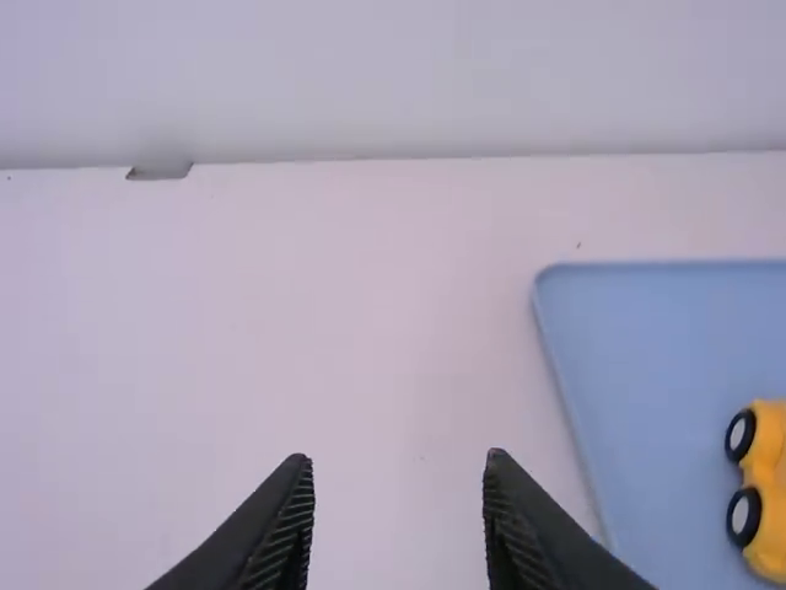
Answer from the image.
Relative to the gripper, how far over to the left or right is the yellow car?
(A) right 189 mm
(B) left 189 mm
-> (A) right 189 mm
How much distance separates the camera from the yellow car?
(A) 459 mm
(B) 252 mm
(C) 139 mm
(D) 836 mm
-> (B) 252 mm
